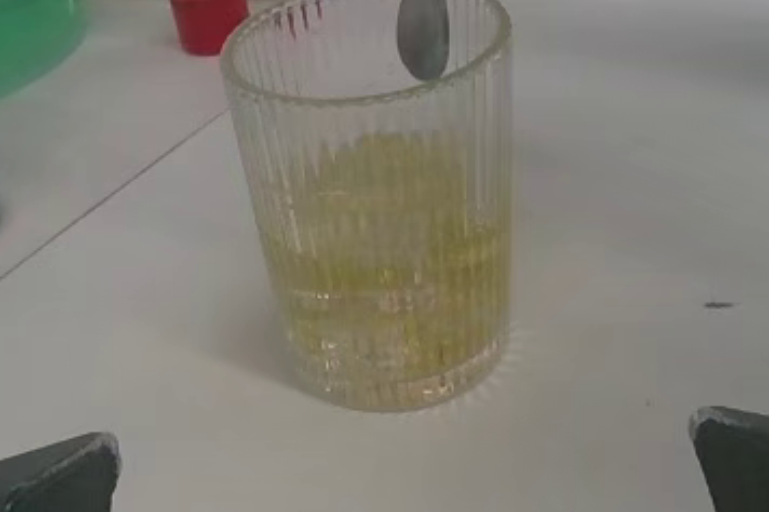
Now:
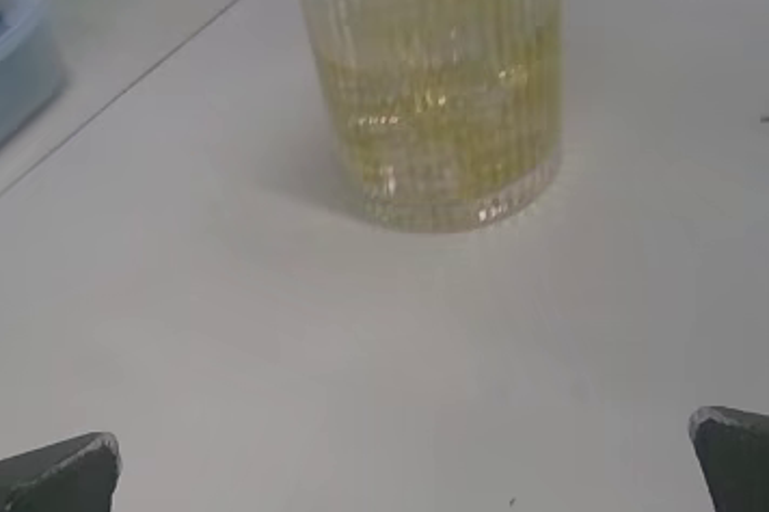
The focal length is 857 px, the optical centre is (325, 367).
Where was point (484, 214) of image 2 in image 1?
[431, 394]
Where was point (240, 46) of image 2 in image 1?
[185, 189]
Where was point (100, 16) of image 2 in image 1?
[42, 147]
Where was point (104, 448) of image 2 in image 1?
on the gripper
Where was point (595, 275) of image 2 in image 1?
[545, 466]
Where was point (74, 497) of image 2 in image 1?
on the gripper
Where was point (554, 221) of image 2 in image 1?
[502, 402]
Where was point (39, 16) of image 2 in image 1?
out of view
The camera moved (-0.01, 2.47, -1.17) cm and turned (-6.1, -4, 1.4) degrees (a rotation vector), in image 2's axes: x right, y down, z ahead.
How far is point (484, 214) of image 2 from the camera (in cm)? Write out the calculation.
In image 1: (431, 394)
Lens distortion: small
Corrected for the turn = (431, 394) rotated by (6.1, 4, -1.4) degrees = (492, 299)
Shift in y = 299 - 214 = 85 px
Pixels from centre = 299 - 367 = -68 px
Depth = (focal length · move down - pixels from centre · move ahead) / shift = (857 · 2.47 - (-68) · (-1.17)) / 85 = (2116.79 - 79.56) / 85 = 2037.23 / 85 = 24.0 cm
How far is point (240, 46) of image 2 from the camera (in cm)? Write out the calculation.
In image 1: (185, 189)
Lens distortion: small
Corrected for the turn = (185, 189) rotated by (6.1, 4, -1.4) degrees = (237, 96)
Shift in y = 96 - 46 = 50 px
Pixels from centre = 96 - 367 = -271 px
Depth = (focal length · move down - pixels from centre · move ahead) / shift = (857 · 2.47 - (-271) · (-1.17)) / 50 = (2116.79 - 317.07) / 50 = 1799.72 / 50 = 36.0 cm
